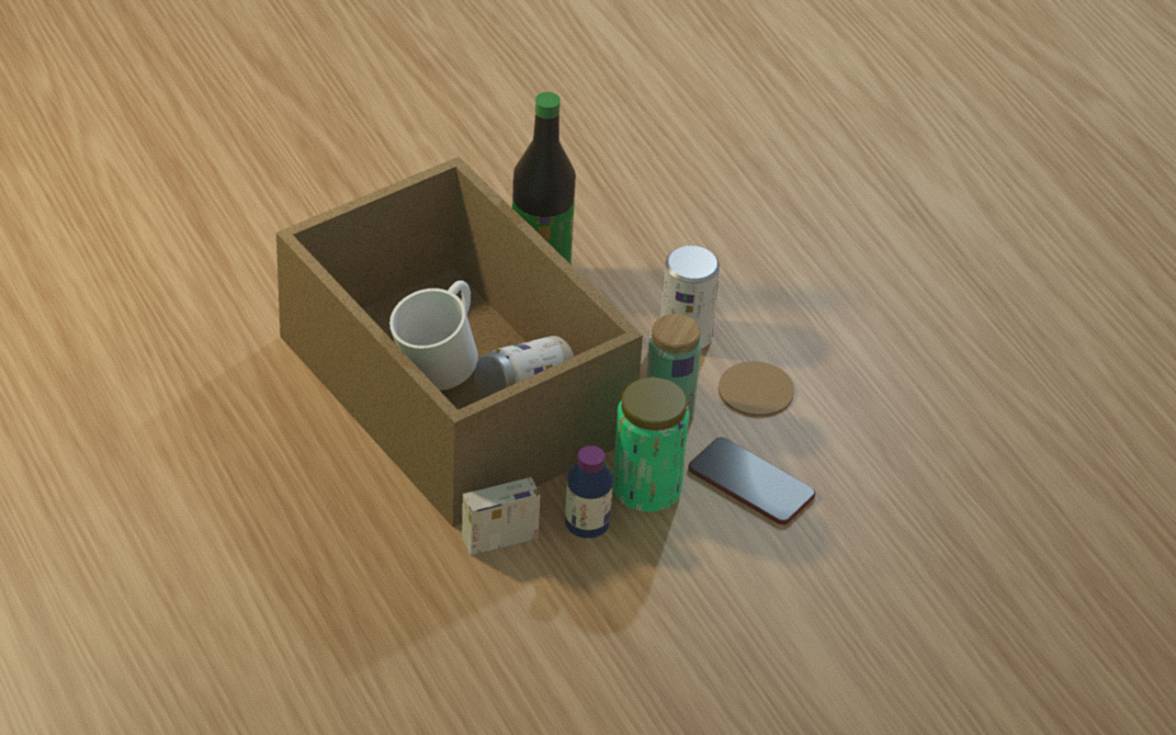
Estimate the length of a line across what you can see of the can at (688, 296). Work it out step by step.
True size ≈ 6.4 cm
Opposite edges: (663, 294), (716, 299)
Size in pixels = √((716 − 663)² + (299 − 294)²) = 53 px
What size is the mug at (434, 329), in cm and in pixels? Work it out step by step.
True size ≈ 11.8 cm
Opposite edges: (425, 289), (449, 388)
Size in pixels = √((449 − 425)² + (388 − 289)²) = 102 px
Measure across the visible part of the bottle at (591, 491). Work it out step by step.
True size ≈ 5.0 cm
Opposite edges: (567, 490), (611, 493)
Size in pixels = √((611 − 567)² + (493 − 490)²) = 44 px
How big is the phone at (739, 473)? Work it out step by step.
True size ≈ 14.2 cm
Opposite edges: (701, 451), (801, 509)
Size in pixels = √((801 − 701)² + (509 − 451)²) = 116 px
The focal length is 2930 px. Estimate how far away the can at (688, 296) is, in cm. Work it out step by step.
Distance = focal length × true size ÷ size in pixels = 2930 × 6.4 ÷ 53 = 353.8 cm
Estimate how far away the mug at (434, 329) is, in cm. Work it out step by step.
Distance = focal length × true size ÷ size in pixels = 2930 × 11.8 ÷ 102 = 339.0 cm
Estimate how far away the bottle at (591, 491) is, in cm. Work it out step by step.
Distance = focal length × true size ÷ size in pixels = 2930 × 5.0 ÷ 44 = 333.0 cm
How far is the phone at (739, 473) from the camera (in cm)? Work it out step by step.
Distance = focal length × true size ÷ size in pixels = 2930 × 14.2 ÷ 116 = 358.7 cm
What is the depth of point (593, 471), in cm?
330.8
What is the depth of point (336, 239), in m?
3.52
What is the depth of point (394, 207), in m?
3.55
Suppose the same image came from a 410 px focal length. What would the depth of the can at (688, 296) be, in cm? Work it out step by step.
Distance = focal length × true size ÷ size in pixels = 410 × 6.4 ÷ 53 = 49.5 cm
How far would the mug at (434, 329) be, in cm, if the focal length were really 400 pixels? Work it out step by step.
Distance = focal length × true size ÷ size in pixels = 400 × 11.8 ÷ 102 = 46.3 cm
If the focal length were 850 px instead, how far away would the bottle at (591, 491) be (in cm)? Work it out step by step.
Distance = focal length × true size ÷ size in pixels = 850 × 5.0 ÷ 44 = 96.6 cm
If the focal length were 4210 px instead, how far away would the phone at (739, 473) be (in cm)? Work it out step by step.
Distance = focal length × true size ÷ size in pixels = 4210 × 14.2 ÷ 116 = 515.4 cm
